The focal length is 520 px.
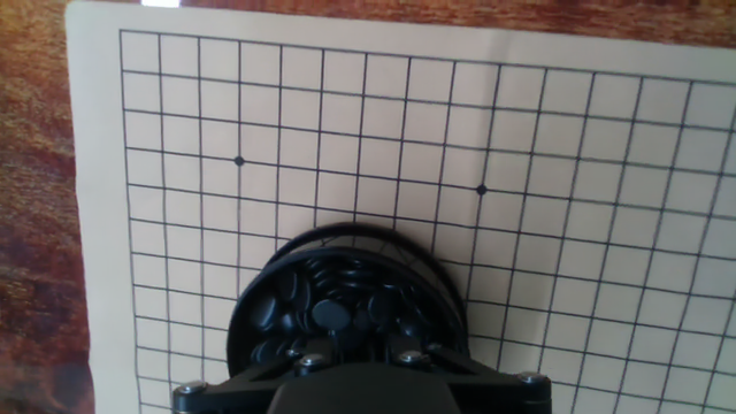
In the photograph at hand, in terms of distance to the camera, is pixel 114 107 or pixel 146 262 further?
pixel 146 262

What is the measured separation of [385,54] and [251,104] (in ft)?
0.27

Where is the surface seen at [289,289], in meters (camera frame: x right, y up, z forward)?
(-0.043, -0.046, 0.272)

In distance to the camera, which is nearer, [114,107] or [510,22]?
[510,22]

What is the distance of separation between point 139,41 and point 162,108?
0.04 m

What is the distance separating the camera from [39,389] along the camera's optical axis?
0.37 meters

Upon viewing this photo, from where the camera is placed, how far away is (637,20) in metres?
0.26

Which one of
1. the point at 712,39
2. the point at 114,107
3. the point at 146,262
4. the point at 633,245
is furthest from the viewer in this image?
the point at 146,262

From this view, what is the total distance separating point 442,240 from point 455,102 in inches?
3.10

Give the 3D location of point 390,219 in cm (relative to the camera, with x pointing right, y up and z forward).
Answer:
(1.1, -1.0, 30.1)

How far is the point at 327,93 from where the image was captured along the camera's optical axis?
0.29 metres

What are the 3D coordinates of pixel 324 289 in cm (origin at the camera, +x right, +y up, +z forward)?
(-2.5, -4.6, 27.2)

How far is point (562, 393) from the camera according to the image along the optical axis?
31.4 centimetres

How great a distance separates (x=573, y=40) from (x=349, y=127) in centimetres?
12.4

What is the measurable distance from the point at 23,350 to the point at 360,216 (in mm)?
265

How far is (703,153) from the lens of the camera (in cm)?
26.8

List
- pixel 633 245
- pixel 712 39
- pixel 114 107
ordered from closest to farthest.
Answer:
pixel 712 39, pixel 633 245, pixel 114 107

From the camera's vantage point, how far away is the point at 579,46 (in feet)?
0.86

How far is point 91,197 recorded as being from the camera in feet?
1.07

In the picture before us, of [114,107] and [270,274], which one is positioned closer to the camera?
[270,274]

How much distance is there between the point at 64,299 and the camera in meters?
0.35

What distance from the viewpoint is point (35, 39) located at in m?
0.30

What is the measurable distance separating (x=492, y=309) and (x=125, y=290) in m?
0.23
